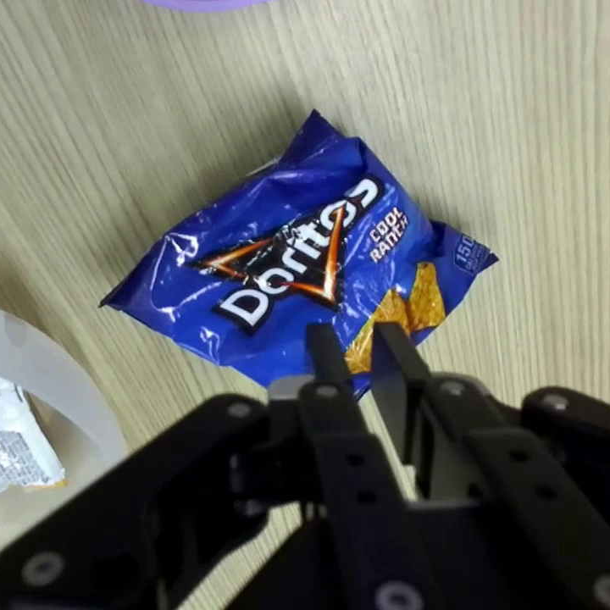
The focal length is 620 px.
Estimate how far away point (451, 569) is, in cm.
8.5
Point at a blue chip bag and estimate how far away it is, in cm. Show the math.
Location: (312, 248)
Edges: (221, 365), (395, 179)
Span in the image = sqrt((395 - 221)^2 + (365 - 179)^2) = 255 px
True span ≈ 10.3 cm
Distance from the camera = focal length * true span / span in the image = 620 * 10.3 / 255 = 25.0 cm
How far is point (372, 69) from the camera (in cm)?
26.5
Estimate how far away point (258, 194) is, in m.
0.24
